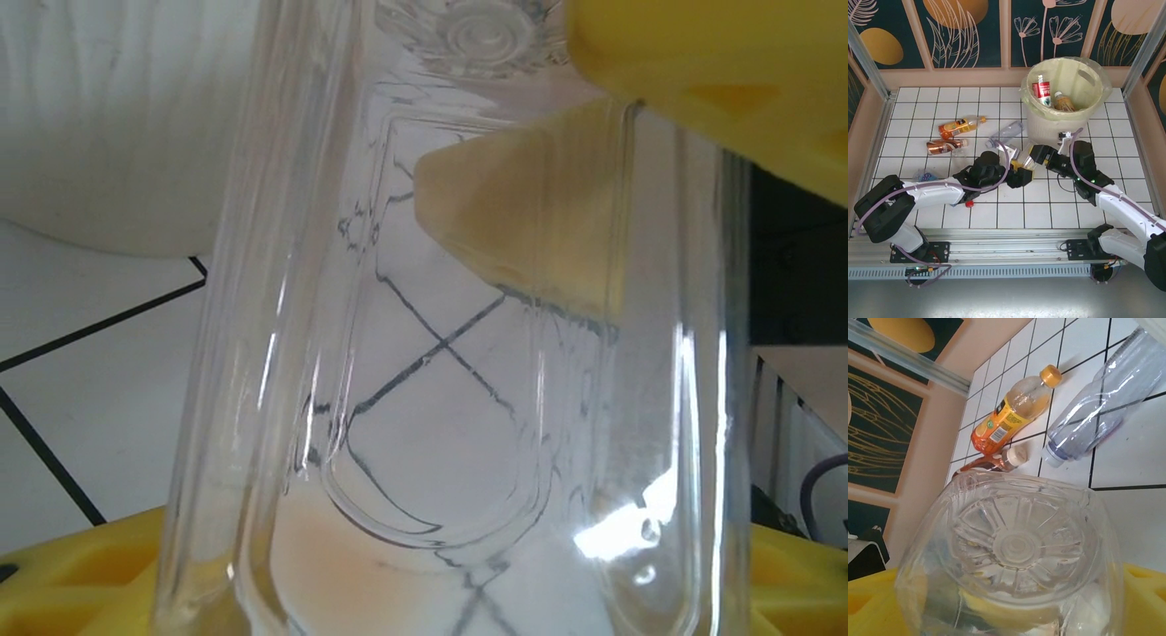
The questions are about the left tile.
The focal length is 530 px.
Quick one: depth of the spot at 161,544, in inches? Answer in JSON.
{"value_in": 2.7}
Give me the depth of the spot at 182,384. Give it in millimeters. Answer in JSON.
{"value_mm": 227}
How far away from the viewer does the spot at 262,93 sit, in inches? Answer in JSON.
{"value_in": 7.3}
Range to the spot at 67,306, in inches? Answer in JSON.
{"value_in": 8.7}
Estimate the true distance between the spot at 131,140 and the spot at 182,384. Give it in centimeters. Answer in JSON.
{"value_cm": 10.1}
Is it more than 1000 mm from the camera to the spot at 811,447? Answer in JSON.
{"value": false}
